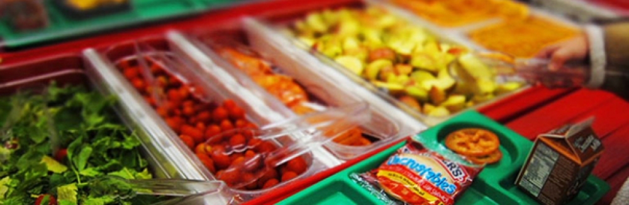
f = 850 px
How much distance separates the camera from the round pretzel near (472, 142)?
1. 0.80 m
2. 1.61 m
3. 1.14 m
3
Farther one, the spot at pixel (291, 48) or the spot at pixel (616, 148)?
1. the spot at pixel (291, 48)
2. the spot at pixel (616, 148)
1
Quick one: depth of the spot at pixel (297, 11)?
1. 1.63 m
2. 2.78 m
3. 0.95 m
1
distance from camera to the spot at pixel (179, 31)?
1. 1.49 m
2. 0.78 m
1
